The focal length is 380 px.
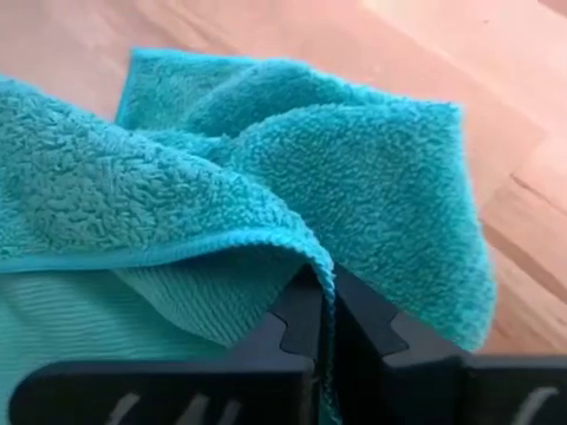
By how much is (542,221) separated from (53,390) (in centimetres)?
14.4

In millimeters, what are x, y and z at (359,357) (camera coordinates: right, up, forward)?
(14, -26, 68)

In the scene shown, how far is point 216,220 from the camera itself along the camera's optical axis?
11.1 cm

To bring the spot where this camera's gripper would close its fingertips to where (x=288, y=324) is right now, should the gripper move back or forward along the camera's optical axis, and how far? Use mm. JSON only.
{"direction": "back", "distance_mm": 40}

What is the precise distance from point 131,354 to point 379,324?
9.0 centimetres

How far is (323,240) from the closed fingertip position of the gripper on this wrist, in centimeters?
1.3

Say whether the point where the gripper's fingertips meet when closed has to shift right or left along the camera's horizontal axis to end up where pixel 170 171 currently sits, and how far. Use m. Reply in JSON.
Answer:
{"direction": "left", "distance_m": 0.045}

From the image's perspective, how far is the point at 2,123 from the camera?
5.36 inches

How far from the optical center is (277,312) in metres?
0.074

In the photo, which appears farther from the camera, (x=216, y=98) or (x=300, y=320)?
(x=216, y=98)

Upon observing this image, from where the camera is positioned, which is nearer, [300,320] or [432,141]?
[300,320]

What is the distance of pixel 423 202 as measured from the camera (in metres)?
0.111

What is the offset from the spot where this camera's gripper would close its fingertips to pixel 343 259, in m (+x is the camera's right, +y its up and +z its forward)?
(0.007, 0.005, 0.006)

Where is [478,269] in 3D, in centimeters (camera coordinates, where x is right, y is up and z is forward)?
(5.5, -1.6, 10.7)

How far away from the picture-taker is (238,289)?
0.117 m

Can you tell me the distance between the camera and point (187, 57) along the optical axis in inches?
6.03

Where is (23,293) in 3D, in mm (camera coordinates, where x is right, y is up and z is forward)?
(-90, -28, 130)

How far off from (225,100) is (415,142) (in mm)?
67

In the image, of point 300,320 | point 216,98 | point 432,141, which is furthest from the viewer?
point 216,98

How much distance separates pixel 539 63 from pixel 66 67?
193mm

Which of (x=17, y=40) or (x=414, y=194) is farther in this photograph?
(x=17, y=40)

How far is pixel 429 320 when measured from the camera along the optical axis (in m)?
0.109

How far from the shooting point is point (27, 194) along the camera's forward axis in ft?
0.427

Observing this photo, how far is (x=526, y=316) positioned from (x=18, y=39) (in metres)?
0.235

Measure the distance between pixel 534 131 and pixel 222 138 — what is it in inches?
4.39

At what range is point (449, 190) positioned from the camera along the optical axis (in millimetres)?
110

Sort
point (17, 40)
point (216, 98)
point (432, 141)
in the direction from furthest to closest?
point (17, 40), point (216, 98), point (432, 141)
